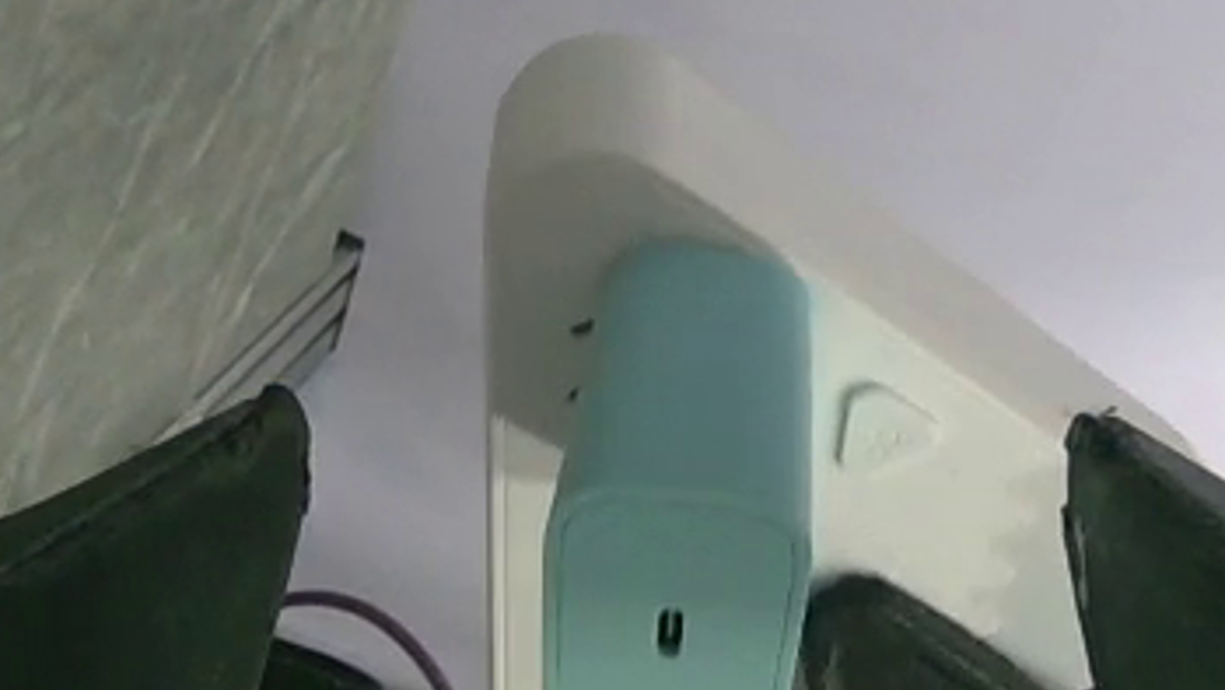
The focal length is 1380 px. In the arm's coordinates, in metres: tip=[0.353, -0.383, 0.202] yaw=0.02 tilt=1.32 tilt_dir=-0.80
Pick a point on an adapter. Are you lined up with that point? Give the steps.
Adapter: pixel (680, 492)
Spot straight below the gripper: (679, 434)
Gap right in the image: about -0.003 m
Gap up in the image: about 0.010 m, after correcting for the viewing angle (in raw pixels, the point is below the landing spot)
Image right, in the arm's axes = (cos(yaw), sin(yaw)) = (cos(0.02), sin(0.02)) = (1.000, 0.020)
Image up, in the arm's axes = (-sin(yaw), cos(yaw)) = (-0.020, 1.000)
Move = gap right * image right + gap up * image up = -0.003 * (1.000, 0.020) + 0.010 * (-0.020, 1.000) = (-0.003, 0.010) m
New position = tip + move = (0.353, -0.383) + (-0.003, 0.010) = (0.350, -0.373) m
Length of the move = sqrt((-0.003)^2 + 0.010^2) = 0.010 m
Lined up (within 0.02 m)? 0.010 < 0.02, so yes
